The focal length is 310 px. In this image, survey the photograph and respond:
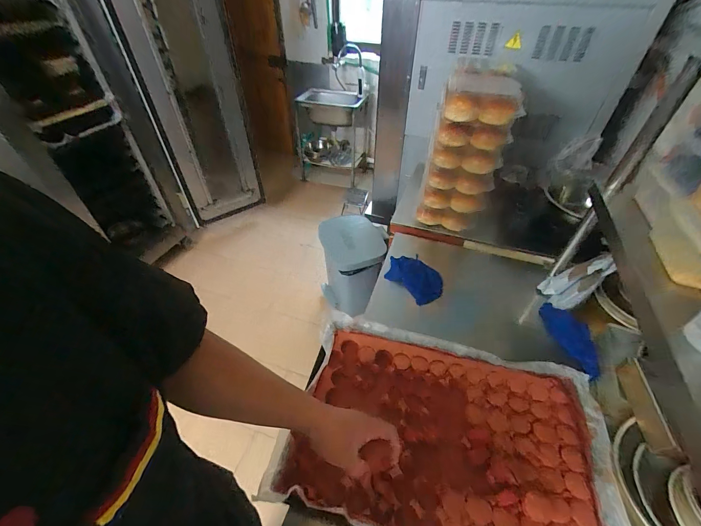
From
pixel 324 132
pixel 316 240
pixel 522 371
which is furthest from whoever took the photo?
pixel 324 132

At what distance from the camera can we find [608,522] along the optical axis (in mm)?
533

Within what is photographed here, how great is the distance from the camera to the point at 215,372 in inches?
17.19

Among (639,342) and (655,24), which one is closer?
(639,342)

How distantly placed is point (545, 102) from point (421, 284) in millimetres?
882

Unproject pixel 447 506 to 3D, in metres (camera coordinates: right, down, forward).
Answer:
(0.171, 0.429, 0.546)

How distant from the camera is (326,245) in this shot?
1510 mm

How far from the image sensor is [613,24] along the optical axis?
1022 mm

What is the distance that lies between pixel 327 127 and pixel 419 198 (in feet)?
5.514

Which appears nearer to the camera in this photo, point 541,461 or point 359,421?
point 359,421

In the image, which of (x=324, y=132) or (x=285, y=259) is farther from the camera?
(x=324, y=132)

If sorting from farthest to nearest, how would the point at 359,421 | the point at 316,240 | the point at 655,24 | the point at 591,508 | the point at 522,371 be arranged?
the point at 316,240 > the point at 655,24 > the point at 522,371 > the point at 591,508 > the point at 359,421

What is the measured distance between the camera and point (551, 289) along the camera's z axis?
3.044 ft

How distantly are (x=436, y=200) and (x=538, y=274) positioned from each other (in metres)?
0.423

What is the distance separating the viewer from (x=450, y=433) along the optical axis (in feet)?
2.121

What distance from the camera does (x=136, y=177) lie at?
6.077 ft

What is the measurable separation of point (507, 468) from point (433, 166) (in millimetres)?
803

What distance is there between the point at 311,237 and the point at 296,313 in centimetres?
61.2

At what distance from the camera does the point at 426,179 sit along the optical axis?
1.022 m

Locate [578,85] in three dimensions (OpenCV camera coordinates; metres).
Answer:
(0.835, -0.651, 1.137)

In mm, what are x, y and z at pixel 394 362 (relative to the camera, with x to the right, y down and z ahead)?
(106, 239, 746)

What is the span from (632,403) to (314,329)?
4.439ft

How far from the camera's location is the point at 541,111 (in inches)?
46.96
